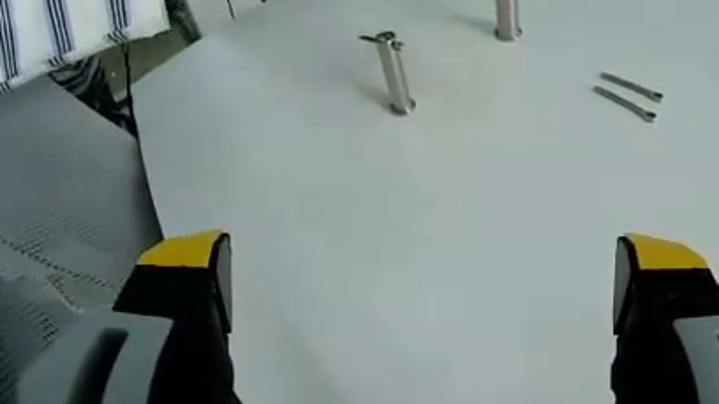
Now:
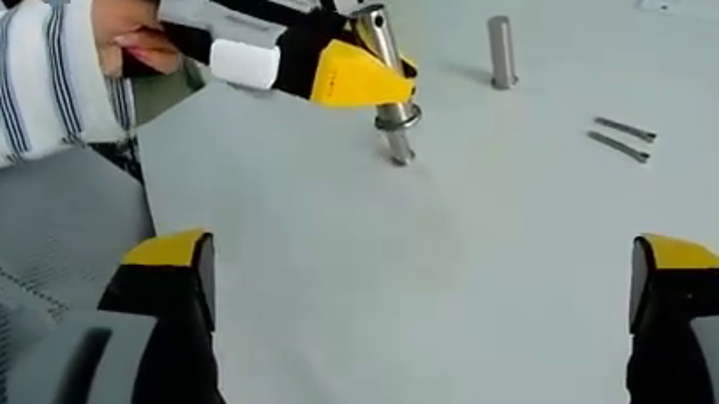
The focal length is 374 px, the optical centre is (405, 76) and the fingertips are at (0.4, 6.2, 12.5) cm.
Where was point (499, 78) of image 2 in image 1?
[503, 29]
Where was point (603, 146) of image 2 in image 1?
[608, 102]
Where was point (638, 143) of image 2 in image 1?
[645, 102]
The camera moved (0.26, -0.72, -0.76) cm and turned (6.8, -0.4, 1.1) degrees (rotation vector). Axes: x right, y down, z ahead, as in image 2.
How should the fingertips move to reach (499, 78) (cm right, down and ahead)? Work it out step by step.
Match in image 1: (503, 29)
Lens distortion: small
With the camera's turn undone = (503, 29) rotated by (-6.8, 0.4, -1.1) degrees = (505, 72)
Disparity in x = 505 - 499 = 6 px, too small to triangulate
Estimated depth ≈ 33.2 cm
Right of the camera ≈ 8.6 cm
Down from the camera ≈ 0.2 cm
From the fingertips = (right, down, depth) - fingertips = (8.6, 0.2, 33.2) - (0.4, 6.2, 12.5) = (8.2, -6.0, 20.7) cm
Between the fingers? no
